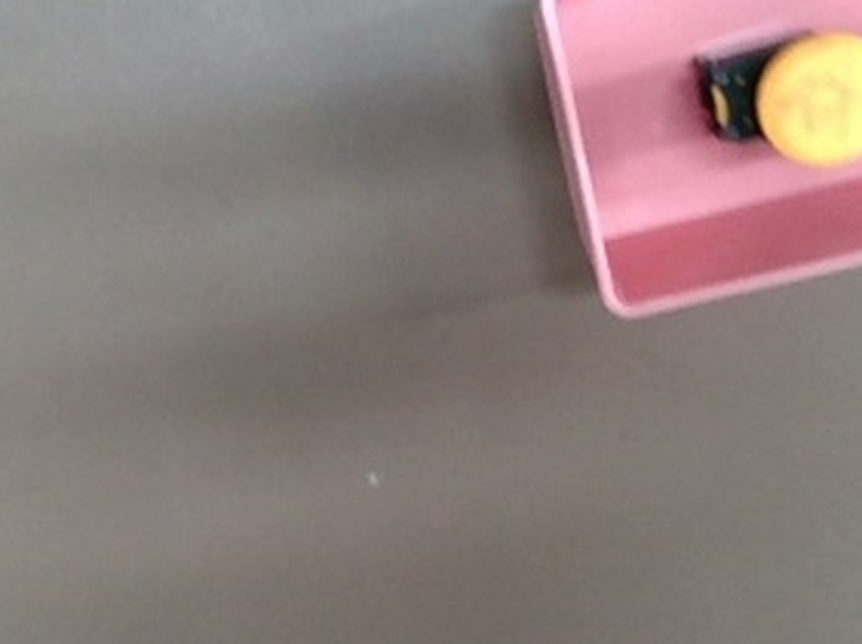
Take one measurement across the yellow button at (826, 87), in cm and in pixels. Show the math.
Real size ≈ 3.7 cm
Endpoints: (826, 35), (826, 164)
Size in the image = 164 − 35 = 129 px
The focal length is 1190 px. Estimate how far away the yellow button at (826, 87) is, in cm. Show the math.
Distance = focal length × real size / size in the image = 1190 × 3.7 / 129 = 34.1 cm
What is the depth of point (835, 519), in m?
0.47
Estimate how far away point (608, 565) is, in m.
0.48
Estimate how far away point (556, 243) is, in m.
0.45
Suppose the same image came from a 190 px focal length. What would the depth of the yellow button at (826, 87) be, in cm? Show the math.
Distance = focal length × real size / size in the image = 190 × 3.7 / 129 = 5.4 cm
